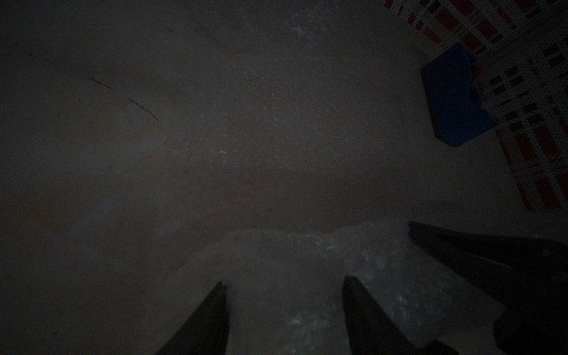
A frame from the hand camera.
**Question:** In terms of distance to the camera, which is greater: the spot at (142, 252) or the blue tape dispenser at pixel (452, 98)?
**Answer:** blue tape dispenser at pixel (452, 98)

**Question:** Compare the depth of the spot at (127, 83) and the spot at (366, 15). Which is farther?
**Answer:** spot at (366, 15)

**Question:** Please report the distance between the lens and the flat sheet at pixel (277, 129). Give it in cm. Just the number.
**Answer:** 18.9

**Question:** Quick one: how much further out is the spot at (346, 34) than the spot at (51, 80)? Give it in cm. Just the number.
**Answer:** 11.8

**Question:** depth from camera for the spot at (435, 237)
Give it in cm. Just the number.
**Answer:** 12.3

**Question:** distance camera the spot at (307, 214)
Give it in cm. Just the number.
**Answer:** 17.8

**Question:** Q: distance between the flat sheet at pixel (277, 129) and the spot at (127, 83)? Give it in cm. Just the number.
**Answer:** 11.7

